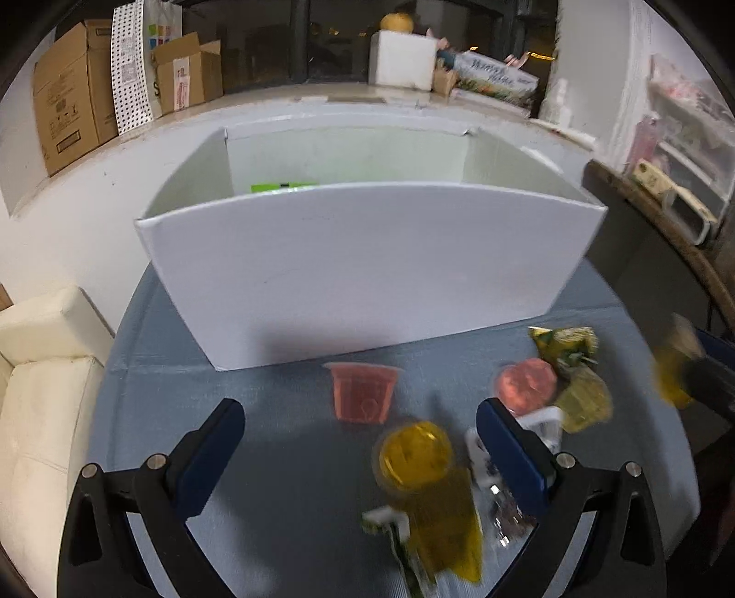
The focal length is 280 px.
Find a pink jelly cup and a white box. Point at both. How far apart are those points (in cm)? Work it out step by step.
Pink jelly cup: pixel (363, 387), depth: about 15.3 cm
White box: pixel (414, 239), depth: about 12.8 cm
Offset across the image: about 7.8 cm
Depth offset = 15.3 - 12.8 = 2.5 cm
Straight-line distance = sqrt(offset across the image^2 + depth offset^2) = sqrt(7.8^2 + 2.5^2) = 8.2 cm
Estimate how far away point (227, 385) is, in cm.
17.0
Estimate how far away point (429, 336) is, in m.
0.20
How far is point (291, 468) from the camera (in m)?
0.14
